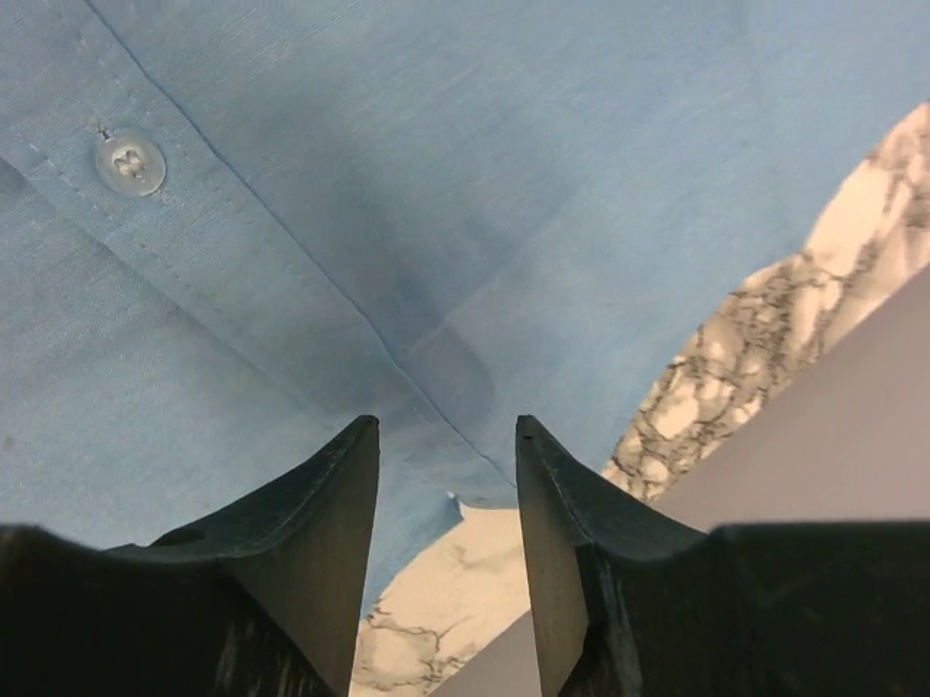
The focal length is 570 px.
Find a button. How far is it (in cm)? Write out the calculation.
Location: (131, 163)
Opposite edges: (130, 134), (130, 195)
Size in pixels = 195 - 134 = 61 px
Physical size ~ 1.2 cm
Depth = focal length * physical size / size in pixels = 570 * 1.2 / 61 = 11.2 cm
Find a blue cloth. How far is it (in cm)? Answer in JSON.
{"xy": [446, 218], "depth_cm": 14.8}
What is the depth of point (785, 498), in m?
0.29
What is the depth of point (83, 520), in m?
0.15
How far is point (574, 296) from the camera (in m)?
0.18
